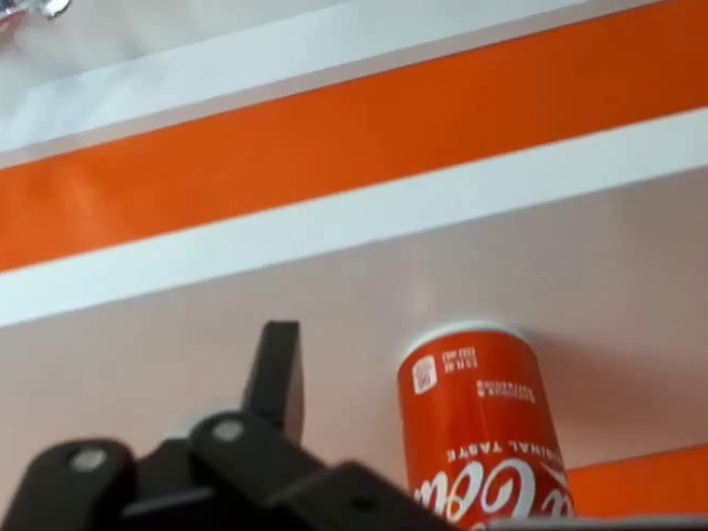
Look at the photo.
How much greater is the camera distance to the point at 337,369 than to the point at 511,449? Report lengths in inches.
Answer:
2.1
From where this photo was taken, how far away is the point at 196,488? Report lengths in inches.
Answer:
4.3
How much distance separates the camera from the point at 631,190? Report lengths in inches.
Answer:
10.2
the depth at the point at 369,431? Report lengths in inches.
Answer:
14.2
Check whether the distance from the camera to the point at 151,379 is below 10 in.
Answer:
No.
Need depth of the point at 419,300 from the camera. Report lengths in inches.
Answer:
11.5
